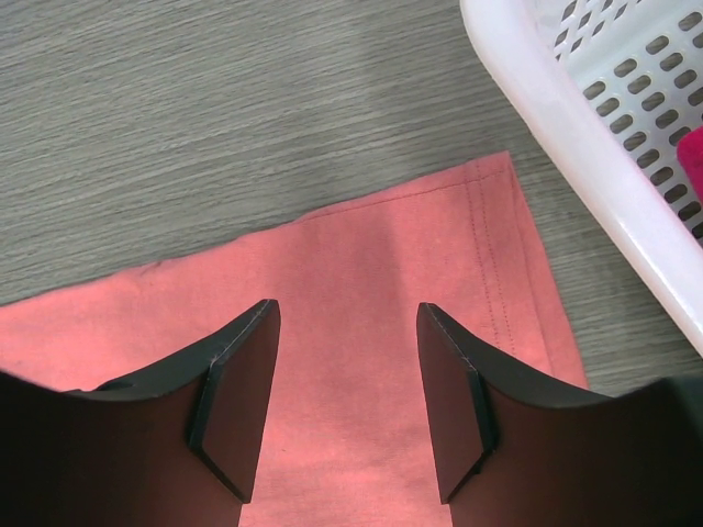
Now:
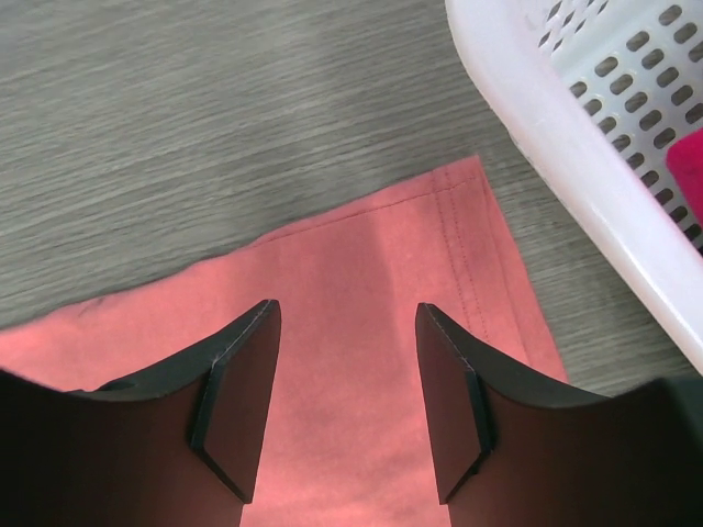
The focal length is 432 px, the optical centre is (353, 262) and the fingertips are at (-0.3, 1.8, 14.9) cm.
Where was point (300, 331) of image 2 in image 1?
[333, 303]
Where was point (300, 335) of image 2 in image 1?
[333, 307]
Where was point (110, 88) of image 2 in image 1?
[174, 77]
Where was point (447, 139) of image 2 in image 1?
[471, 131]
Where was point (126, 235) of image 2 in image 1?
[178, 205]
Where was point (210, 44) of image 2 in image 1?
[263, 40]
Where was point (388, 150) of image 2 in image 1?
[416, 139]
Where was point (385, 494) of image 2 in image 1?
[400, 462]
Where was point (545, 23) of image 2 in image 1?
[560, 23]
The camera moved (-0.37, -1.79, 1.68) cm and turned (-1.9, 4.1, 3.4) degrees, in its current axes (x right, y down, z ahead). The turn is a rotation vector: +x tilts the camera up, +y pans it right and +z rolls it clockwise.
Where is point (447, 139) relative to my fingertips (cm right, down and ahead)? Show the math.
In image 1: (471, 131)
Lens distortion: small
Corrected for the turn = (471, 131) rotated by (1.9, -4.1, -3.4) degrees = (431, 112)
Parallax in y = 112 − 139 = -27 px
Pixels from centre = 112 − 262 = -150 px
Depth = (focal length × move down − pixels from centre × move ahead) / parallax = (432 × (-1.79) − (-150) × 1.68) / (-27) = (-773.28 − (-252)) / (-27) = -521.28 / (-27) = 19.3 cm
Right of the camera = (x − centre x) × depth / focal length = (447 − 353) × 19.3 / 432 = 4.2 cm
Down from the camera = (y − centre y) × depth / focal length = (139 − 262) × 19.3 / 432 = -5.5 cm
From the fingertips = (right, down, depth) − fingertips = (4.2, -5.5, 19.3) − (-0.3, 1.8, 14.9) = (4.5, -7.3, 4.4) cm
Between the fingers? no
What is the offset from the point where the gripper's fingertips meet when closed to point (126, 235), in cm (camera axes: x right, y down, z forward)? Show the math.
In image 1: (178, 205)
Lens distortion: small
Corrected for the turn = (178, 205) rotated by (1.9, -4.1, -3.4) degrees = (136, 200)
Parallax in y = 200 − 235 = -35 px
Pixels from centre = 200 − 262 = -62 px
Depth = (focal length × move down − pixels from centre × move ahead) / parallax = (432 × (-1.79) − (-62) × 1.68) / (-35) = (-773.28 − (-104.16)) / (-35) = -669.12 / (-35) = 19.1 cm
Right of the camera = (x − centre x) × depth / focal length = (126 − 353) × 19.1 / 432 = -10.0 cm
Down from the camera = (y − centre y) × depth / focal length = (235 − 262) × 19.1 / 432 = -1.2 cm
From the fingertips = (right, down, depth) − fingertips = (-10.0, -1.2, 19.1) − (-0.3, 1.8, 14.9) = (-9.7, -3.0, 4.2) cm
Between the fingers? no
